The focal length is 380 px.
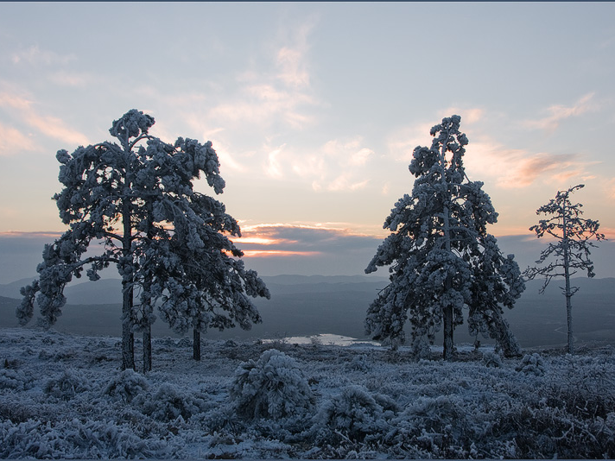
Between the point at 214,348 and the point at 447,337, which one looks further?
the point at 214,348

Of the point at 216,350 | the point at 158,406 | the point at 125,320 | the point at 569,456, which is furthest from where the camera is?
the point at 216,350

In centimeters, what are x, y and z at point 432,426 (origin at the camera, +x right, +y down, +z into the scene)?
(224, 352, 679)

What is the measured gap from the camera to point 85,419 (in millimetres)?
7599

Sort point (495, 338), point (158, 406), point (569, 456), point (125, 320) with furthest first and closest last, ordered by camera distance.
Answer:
point (495, 338), point (125, 320), point (158, 406), point (569, 456)

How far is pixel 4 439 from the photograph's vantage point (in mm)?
6046

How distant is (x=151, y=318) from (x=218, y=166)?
7215 mm

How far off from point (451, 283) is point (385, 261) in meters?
3.31

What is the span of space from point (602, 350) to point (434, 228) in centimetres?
1555

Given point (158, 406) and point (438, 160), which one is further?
point (438, 160)

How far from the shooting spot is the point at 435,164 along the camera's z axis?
1889 cm

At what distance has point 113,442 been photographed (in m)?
6.45

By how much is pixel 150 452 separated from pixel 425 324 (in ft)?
51.0

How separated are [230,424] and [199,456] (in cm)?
170

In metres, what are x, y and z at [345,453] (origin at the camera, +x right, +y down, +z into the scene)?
(0.62, 3.67, 6.21)

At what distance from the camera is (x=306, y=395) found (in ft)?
28.9

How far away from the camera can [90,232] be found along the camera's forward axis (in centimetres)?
1636

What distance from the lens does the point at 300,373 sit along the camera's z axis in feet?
30.1

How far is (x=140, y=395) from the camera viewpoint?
943 cm

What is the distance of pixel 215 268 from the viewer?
1788 centimetres

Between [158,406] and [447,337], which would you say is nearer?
[158,406]

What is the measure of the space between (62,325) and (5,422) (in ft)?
283

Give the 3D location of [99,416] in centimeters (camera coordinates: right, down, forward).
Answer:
(-442, 397, 802)
